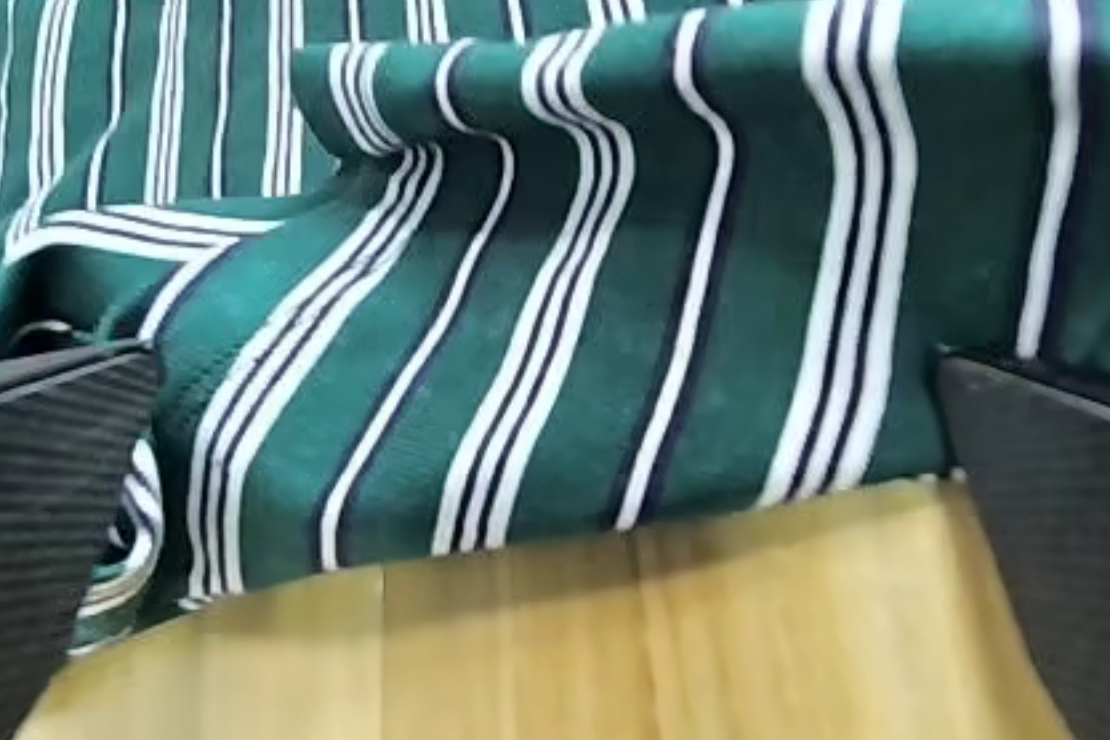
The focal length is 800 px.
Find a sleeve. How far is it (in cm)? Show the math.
Location: (616, 278)
Edges: (590, 30), (689, 515)
Apparent span = √((689 − 590)² + (515 − 30)²) = 495 px
Real span ≈ 5.9 cm
Depth = focal length × real span / apparent span = 800 × 5.9 / 495 = 9.5 cm
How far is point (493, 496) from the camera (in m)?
0.09
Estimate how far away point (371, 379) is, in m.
0.10
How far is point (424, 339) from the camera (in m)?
0.10
